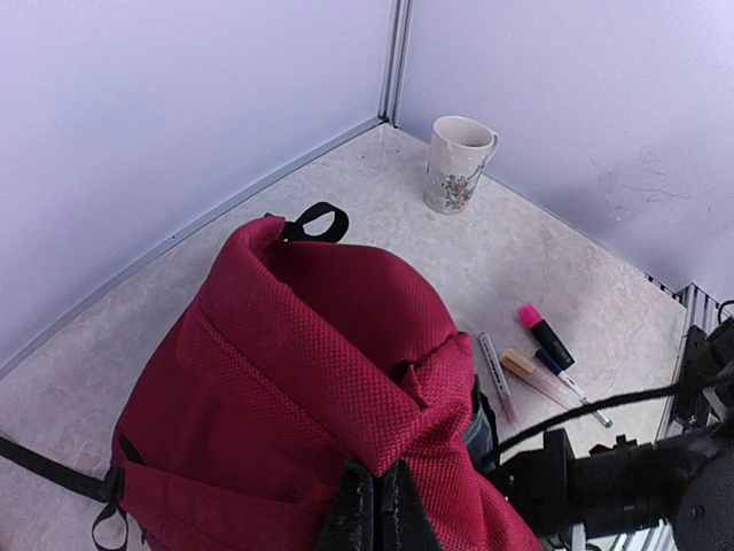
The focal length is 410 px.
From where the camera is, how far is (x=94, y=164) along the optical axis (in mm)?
413

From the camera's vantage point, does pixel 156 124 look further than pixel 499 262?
No

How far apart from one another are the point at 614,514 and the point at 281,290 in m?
0.216

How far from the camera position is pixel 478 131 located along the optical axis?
586 mm

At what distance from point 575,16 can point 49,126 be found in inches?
29.53

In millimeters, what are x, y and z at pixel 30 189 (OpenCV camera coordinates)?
(-397, -101, 353)

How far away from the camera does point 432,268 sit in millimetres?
572

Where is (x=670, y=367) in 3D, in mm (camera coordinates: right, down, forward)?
(461, 140, 488)

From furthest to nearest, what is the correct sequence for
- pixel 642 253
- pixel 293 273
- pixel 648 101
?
1. pixel 642 253
2. pixel 648 101
3. pixel 293 273

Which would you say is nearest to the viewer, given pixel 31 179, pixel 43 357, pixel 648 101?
pixel 31 179

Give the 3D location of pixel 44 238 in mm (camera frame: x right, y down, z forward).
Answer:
(-412, -48, 399)

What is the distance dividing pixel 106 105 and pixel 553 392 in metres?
0.648

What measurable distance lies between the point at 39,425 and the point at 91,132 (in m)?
0.365

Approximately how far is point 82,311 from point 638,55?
36.04 inches

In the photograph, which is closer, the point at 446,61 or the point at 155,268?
the point at 155,268

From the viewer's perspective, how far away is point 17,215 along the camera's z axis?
352 mm

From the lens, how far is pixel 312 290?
13.8 centimetres

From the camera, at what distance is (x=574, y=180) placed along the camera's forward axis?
2.243 ft

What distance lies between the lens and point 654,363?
0.492m

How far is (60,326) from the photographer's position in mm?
455

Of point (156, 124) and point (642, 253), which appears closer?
point (156, 124)

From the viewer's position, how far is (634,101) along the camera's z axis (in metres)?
0.517

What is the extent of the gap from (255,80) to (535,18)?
0.469m
